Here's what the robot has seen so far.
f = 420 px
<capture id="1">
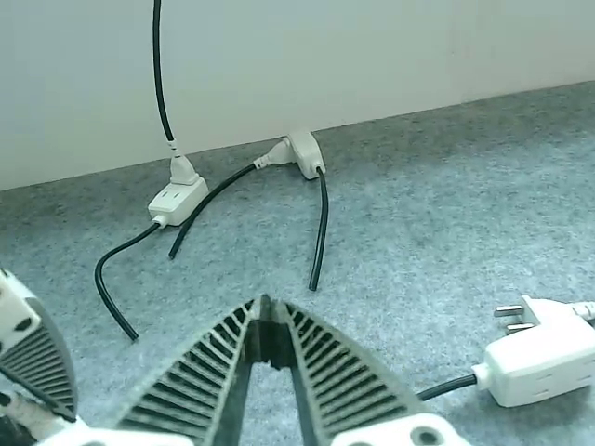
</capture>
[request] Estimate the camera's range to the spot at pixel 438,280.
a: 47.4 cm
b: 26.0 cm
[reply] b
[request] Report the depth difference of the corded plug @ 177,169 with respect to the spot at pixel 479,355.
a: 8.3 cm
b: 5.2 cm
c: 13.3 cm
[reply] c
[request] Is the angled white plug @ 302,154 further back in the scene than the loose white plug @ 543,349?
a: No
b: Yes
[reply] b
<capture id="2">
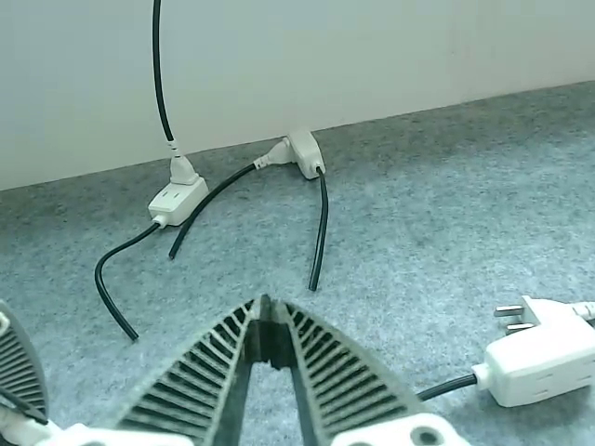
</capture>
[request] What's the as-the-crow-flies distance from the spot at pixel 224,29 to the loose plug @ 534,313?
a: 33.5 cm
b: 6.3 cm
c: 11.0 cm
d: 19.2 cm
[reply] a
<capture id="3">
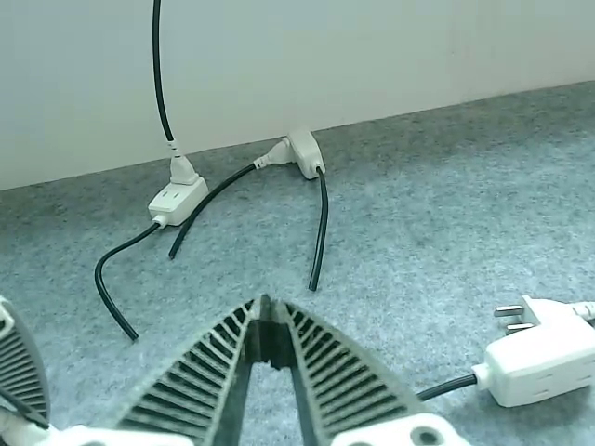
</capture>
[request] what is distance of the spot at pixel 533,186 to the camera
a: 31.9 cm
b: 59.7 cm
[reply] a
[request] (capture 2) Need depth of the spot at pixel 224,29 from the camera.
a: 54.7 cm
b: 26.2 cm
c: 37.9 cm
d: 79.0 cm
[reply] c
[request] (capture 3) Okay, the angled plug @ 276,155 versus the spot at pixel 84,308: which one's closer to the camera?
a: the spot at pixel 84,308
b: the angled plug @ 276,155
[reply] a
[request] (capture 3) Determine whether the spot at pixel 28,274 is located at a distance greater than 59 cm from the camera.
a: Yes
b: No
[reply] b
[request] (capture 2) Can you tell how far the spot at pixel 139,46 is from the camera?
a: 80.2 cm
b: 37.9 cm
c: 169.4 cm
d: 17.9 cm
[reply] b
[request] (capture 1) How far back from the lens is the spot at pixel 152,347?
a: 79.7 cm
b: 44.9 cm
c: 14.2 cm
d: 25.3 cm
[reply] d
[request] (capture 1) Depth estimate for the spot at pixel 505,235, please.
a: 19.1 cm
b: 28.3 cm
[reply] b
